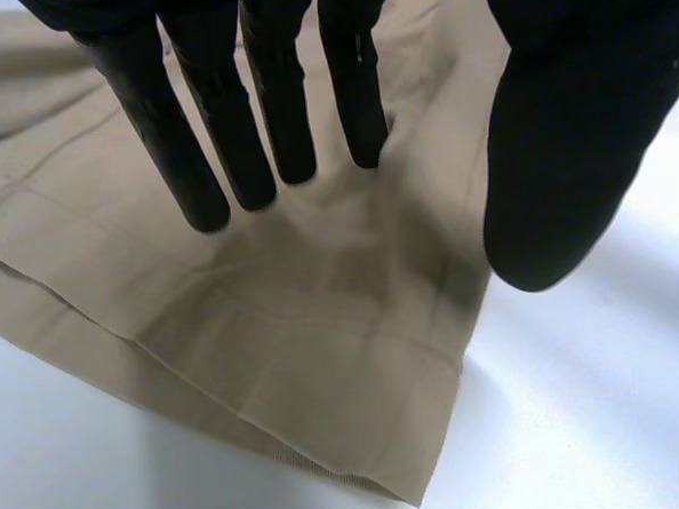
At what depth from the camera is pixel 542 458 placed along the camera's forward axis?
7.47 inches

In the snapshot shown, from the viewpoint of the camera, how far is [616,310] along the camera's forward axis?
232mm

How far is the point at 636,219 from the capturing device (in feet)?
0.865

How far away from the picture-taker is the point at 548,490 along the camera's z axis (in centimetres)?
18.2

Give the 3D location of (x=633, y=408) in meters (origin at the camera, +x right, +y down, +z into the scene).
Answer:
(0.136, 0.071, 0.203)

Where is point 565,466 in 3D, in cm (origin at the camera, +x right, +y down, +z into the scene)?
(9.6, 9.0, 18.8)

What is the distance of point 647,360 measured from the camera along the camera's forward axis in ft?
0.710

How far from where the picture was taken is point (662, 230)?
0.258 metres

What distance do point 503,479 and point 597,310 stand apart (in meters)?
0.105

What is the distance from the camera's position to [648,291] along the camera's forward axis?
0.238 metres

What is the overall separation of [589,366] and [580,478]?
0.053 m

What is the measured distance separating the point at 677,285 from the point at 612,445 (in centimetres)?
10.3

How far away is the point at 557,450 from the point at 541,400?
0.021m

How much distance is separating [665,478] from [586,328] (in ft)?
0.231

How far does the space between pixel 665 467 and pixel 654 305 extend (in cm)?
8.2

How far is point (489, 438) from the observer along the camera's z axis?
0.634 feet

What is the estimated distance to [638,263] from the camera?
24.8 centimetres

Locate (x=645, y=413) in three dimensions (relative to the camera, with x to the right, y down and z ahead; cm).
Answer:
(14.0, 7.3, 20.2)
